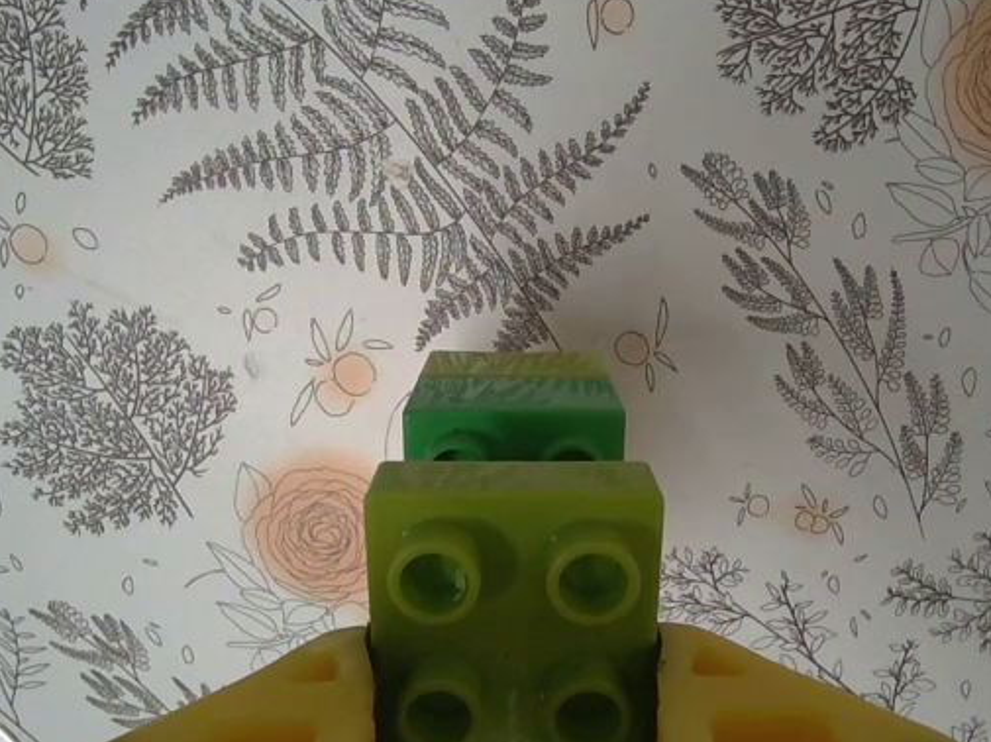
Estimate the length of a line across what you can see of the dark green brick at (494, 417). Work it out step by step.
Real size ≈ 3.1 cm
Opposite edges: (405, 417), (625, 417)
Size in the image = 625 - 405 = 220 px
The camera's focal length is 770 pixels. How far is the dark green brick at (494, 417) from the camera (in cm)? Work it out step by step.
Distance from the camera = focal length × real size / size in the image = 770 × 3.1 / 220 = 10.8 cm
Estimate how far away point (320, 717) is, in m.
0.07
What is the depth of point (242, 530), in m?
0.20
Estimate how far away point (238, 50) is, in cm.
16.7
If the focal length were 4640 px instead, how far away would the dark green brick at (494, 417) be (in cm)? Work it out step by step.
Distance from the camera = focal length × real size / size in the image = 4640 × 3.1 / 220 = 65.4 cm
